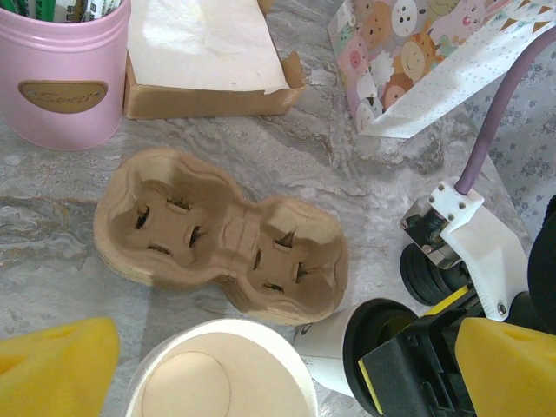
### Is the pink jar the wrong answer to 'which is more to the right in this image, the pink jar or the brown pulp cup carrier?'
yes

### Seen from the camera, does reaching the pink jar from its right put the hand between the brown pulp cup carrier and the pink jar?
yes

